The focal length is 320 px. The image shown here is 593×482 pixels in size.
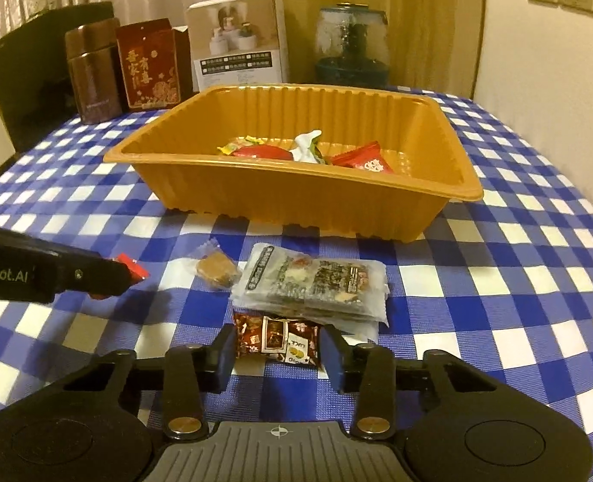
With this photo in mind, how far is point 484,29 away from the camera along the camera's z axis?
1.529 ft

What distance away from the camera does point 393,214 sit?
0.208 meters

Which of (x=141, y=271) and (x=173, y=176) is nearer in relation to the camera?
(x=141, y=271)

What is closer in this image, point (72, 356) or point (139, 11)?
point (72, 356)

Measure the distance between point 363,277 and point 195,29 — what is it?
0.439 m

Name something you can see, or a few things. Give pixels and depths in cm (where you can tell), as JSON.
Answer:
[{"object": "dark cabinet", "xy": [47, 70], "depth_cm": 55.7}, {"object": "dark brown snack packet", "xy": [275, 339], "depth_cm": 15.1}, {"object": "orange tray", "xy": [293, 205], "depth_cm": 22.8}, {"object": "clear-wrapped brown biscuit", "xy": [216, 272]}]

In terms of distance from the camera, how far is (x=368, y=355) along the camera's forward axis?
89 mm

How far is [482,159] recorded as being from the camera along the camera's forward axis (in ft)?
1.147

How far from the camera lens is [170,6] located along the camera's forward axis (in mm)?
1084

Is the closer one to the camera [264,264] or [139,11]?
[264,264]

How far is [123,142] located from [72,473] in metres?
0.258

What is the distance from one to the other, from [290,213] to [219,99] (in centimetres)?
21.7

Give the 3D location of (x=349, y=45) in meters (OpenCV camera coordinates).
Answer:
(0.084, -0.298, 0.420)

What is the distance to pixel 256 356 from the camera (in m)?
0.162

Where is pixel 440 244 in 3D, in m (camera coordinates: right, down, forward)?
(0.111, 0.002, 0.230)

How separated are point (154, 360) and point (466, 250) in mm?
227

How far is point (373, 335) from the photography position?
0.554 ft

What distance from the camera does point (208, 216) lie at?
26.0 cm
